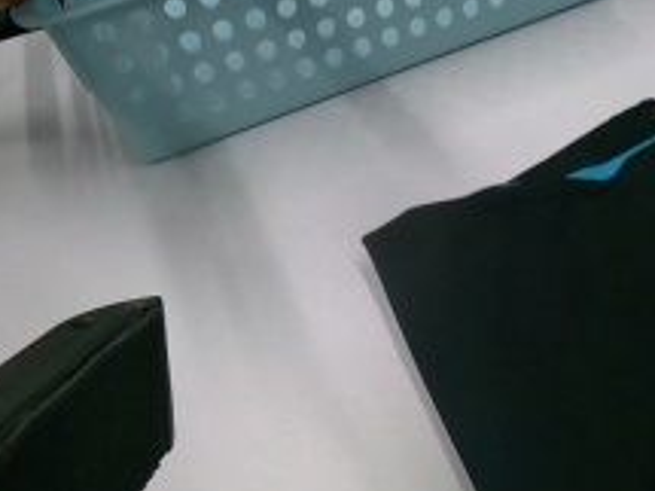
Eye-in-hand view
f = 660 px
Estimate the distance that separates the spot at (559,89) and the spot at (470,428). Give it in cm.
Roughly 18.5 cm.

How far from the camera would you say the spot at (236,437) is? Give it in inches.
Roughly 8.7 in.

